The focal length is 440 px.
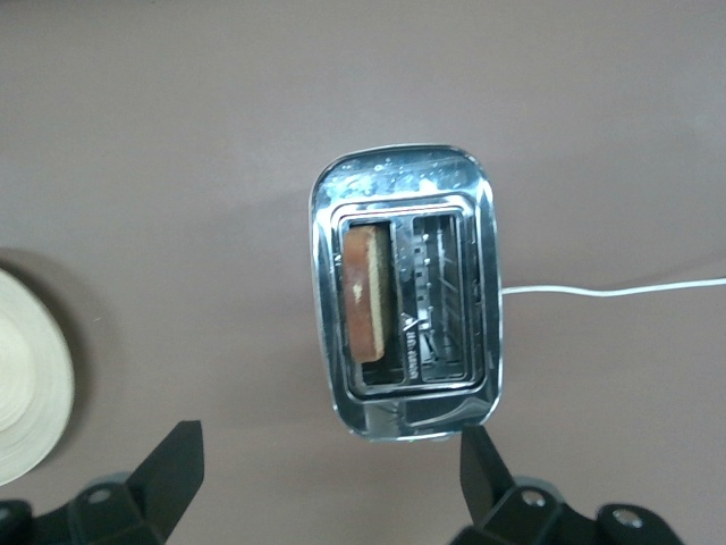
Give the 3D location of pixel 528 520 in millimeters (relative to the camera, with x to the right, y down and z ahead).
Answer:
(36, 55, 97)

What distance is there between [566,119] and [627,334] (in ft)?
0.907

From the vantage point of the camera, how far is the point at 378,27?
0.511 metres

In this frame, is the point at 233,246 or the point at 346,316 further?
the point at 233,246

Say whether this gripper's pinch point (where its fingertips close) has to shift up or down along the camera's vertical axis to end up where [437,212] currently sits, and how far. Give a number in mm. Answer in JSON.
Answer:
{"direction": "up", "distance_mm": 109}

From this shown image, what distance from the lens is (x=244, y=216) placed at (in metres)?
0.539

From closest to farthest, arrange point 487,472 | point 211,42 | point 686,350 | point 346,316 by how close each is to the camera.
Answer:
point 487,472
point 346,316
point 211,42
point 686,350

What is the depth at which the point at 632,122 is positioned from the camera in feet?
1.701

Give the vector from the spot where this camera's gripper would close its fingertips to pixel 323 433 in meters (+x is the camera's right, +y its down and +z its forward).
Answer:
(-0.044, 0.147, 0.407)

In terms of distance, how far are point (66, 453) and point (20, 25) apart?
0.537 m

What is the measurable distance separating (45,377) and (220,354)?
8.31 inches

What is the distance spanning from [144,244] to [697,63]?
2.287ft

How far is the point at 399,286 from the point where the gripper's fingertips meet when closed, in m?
0.210

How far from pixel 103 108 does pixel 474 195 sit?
46.1cm

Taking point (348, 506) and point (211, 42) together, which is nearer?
point (211, 42)

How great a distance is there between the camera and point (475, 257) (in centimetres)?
36.4

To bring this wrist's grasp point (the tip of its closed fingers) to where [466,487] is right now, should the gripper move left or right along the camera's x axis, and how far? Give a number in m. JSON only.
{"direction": "right", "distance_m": 0.043}

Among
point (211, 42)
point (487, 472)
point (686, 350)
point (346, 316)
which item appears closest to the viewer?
point (487, 472)

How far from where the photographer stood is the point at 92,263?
55.0 centimetres

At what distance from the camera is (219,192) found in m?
0.536

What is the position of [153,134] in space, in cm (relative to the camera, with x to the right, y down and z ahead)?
(-25.7, -16.9, 52.9)

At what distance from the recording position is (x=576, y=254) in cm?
53.8

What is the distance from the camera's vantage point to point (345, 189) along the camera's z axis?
0.355m

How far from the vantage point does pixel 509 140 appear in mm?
523

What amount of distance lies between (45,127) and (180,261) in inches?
8.98

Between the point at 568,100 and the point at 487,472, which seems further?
the point at 568,100

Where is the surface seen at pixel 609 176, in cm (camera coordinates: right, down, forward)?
(29.5, -11.8, 52.7)
